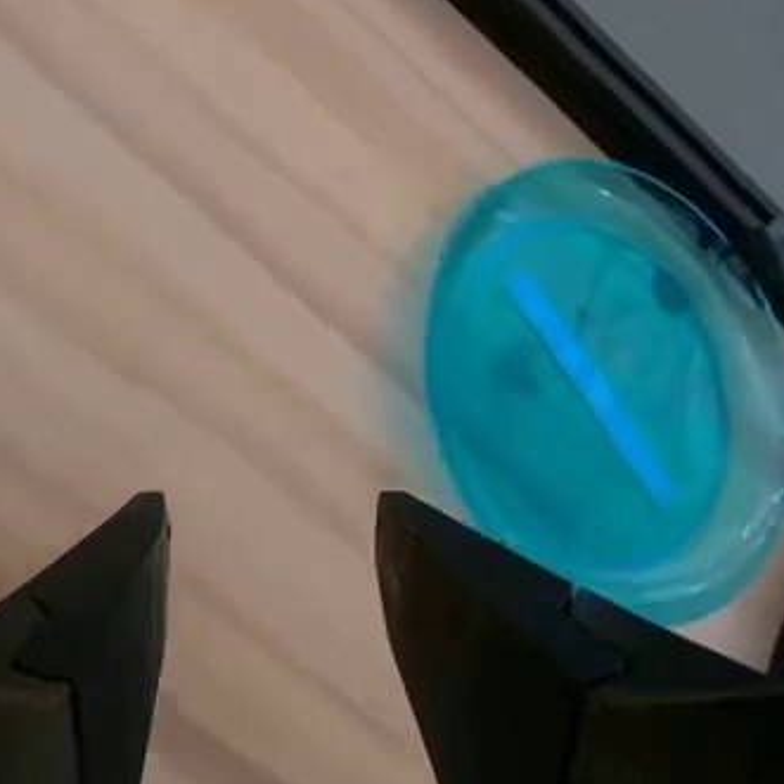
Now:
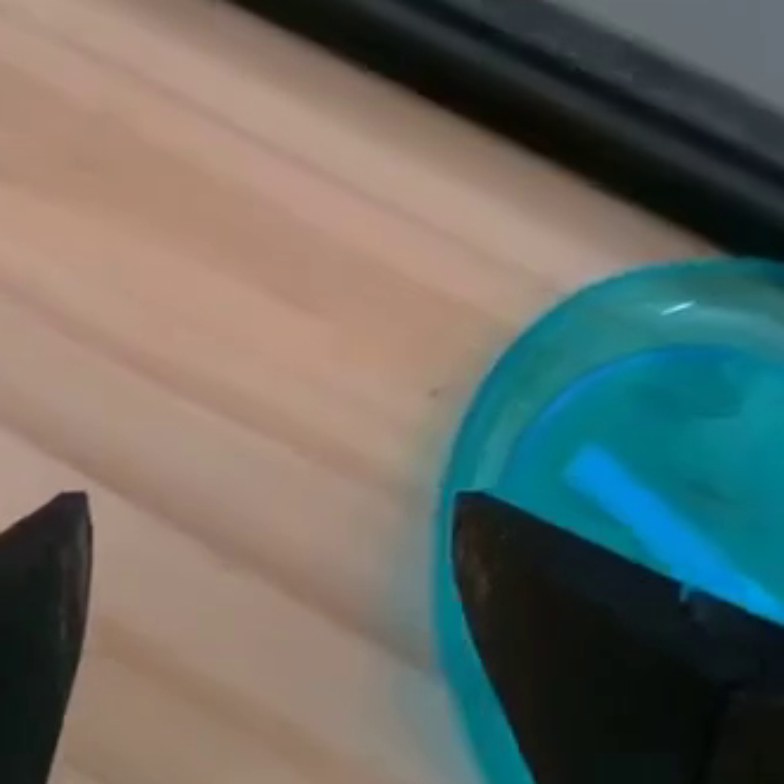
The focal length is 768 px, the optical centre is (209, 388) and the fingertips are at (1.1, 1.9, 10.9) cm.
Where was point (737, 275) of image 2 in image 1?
[621, 175]
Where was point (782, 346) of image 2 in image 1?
[642, 233]
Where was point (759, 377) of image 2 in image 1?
[625, 251]
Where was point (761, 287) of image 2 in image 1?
[634, 187]
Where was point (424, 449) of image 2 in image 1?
[423, 251]
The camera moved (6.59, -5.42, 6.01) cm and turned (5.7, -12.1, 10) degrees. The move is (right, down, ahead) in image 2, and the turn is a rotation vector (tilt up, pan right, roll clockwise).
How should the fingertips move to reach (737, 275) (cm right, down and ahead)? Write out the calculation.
Same point in image 1: (621, 175)
Lens distortion: small
Without the rotation = (621, 175) rotated by (-5.7, 12.1, -10) degrees = (798, 140)
Shift in y = 140 - 275 = -135 px
Pixels from centre = 140 - 388 = -248 px
Depth = (focal length * move down - pixels from centre * move ahead) / shift = (768 * (-5.42) - (-248) * 6.01) / (-135) = (-4162.56 - (-1490.48)) / (-135) = -2672.08 / (-135) = 19.8 cm
Right of the camera: about 13.8 cm
Down from the camera: about -2.9 cm
From the fingertips = (right, down, depth) - fingertips = (13.8, -2.9, 19.8) - (1.1, 1.9, 10.9) = (12.7, -4.8, 8.9) cm
Would the fingertips close on that exact spot? no
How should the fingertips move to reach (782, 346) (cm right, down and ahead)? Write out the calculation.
Same point in image 1: (642, 233)
Lens distortion: small
Without the rotation = (642, 233) rotated by (-5.7, 12.1, -10) degrees = (841, 196)
Shift in y = 196 - 346 = -150 px
Pixels from centre = 196 - 388 = -192 px
Depth = (focal length * move down - pixels from centre * move ahead) / shift = (768 * (-5.42) - (-192) * 6.01) / (-150) = (-4162.56 - (-1153.92)) / (-150) = -3008.64 / (-150) = 20.1 cm
Right of the camera: about 15.2 cm
Down from the camera: about -1.1 cm
From the fingertips = (right, down, depth) - fingertips = (15.2, -1.1, 20.1) - (1.1, 1.9, 10.9) = (14.1, -3.0, 9.2) cm
Would the fingertips close on that exact spot? no
